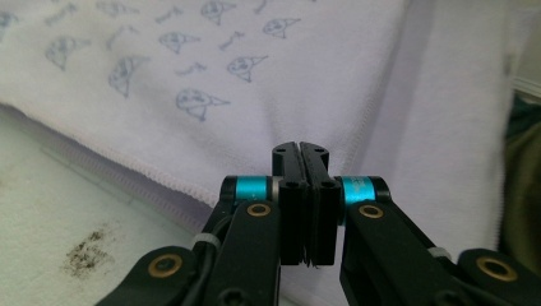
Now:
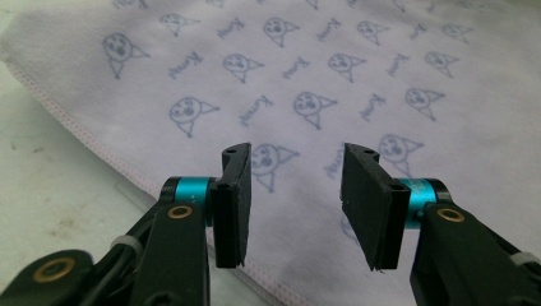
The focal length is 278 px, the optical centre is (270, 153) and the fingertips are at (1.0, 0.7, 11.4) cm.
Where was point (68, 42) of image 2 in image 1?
out of view
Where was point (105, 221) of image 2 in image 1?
[31, 178]
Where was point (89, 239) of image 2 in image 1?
[17, 193]
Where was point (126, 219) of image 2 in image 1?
[52, 175]
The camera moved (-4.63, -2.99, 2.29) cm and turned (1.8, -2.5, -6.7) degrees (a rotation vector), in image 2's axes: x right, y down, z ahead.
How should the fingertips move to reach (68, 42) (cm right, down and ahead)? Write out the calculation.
Same point in image 1: out of view, so can't triangulate
Estimated depth ≈ 17.7 cm
Right of the camera ≈ -13.1 cm
Down from the camera ≈ -7.1 cm
Offset = (right, down, depth) - fingertips = (-13.1, -7.1, 17.7) - (1.0, 0.7, 11.4) = (-14.1, -7.8, 6.3) cm
If I closed now, would that point be between the fingertips? no
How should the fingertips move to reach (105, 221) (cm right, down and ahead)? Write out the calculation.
Same point in image 1: (31, 178)
Lens distortion: small
Corrected for the turn = (31, 178) rotated by (-1.8, 2.5, 6.7) degrees = (49, 159)
Disparity in y = 159 - 221 = -62 px
Pixels from centre = 159 - 153 = 6 px
Depth = (focal length * move down - pixels from centre * move ahead) / disparity = (278 * (-2.99) - 6 * 2.29) / (-62) = (-831.22 - 13.74) / (-62) = -844.96 / (-62) = 13.6 cm
Right of the camera = (x - centre x) * depth / focal length = (105 - 270) * 13.6 / 278 = -8.1 cm
Down from the camera = (y - centre y) * depth / focal length = (221 - 153) * 13.6 / 278 = 3.3 cm
Offset = (right, down, depth) - fingertips = (-8.1, 3.3, 13.6) - (1.0, 0.7, 11.4) = (-9.1, 2.6, 2.2) cm
If I closed now, would that point be between the fingertips? no
